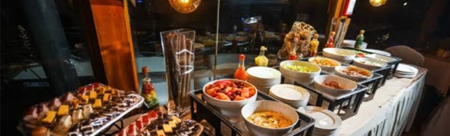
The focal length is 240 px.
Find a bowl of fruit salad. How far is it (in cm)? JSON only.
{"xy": [229, 95], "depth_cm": 118.1}
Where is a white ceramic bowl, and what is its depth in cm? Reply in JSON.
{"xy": [228, 104], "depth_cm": 112.5}
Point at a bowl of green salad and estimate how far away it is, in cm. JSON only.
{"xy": [299, 71], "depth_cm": 154.5}
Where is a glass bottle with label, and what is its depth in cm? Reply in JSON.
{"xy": [148, 92], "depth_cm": 130.8}
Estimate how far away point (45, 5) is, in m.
1.178
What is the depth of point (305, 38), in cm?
196.0
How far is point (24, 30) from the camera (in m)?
1.215
